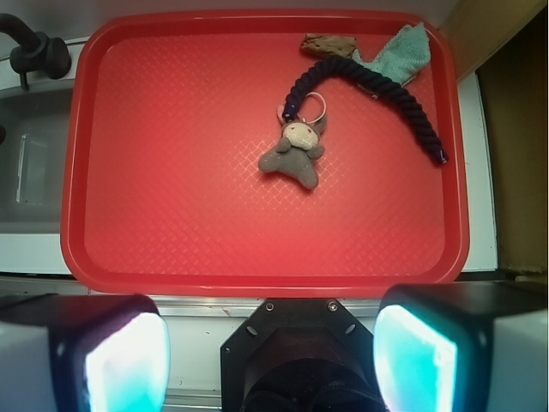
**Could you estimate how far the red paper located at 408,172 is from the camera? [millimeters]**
Not in the image

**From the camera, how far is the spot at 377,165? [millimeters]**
291

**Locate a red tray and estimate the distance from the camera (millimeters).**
171,214, 292 millimetres

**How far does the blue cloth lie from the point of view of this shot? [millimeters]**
287

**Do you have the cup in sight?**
No

